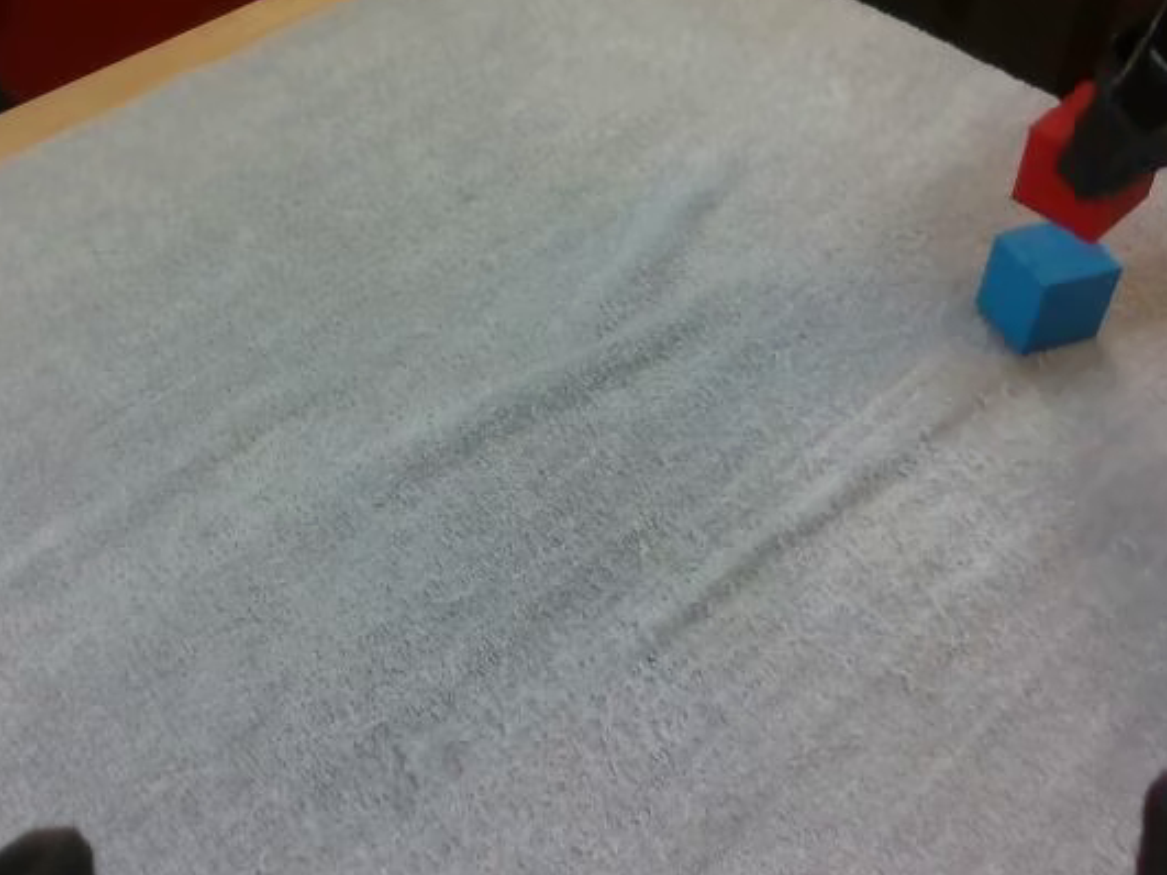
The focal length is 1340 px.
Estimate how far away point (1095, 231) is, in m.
0.530
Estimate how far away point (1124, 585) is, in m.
0.506
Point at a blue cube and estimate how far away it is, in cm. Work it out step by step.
Position in the image: (1051, 282)
Opposite edges: (985, 271), (1106, 312)
Apparent size = √((1106 − 985)² + (312 − 271)²) = 128 px
Real size ≈ 5.3 cm
Depth = focal length × real size ÷ apparent size = 1340 × 5.3 ÷ 128 = 55.5 cm
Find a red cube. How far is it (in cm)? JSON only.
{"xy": [1042, 187], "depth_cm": 52.9}
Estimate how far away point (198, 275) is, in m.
0.640
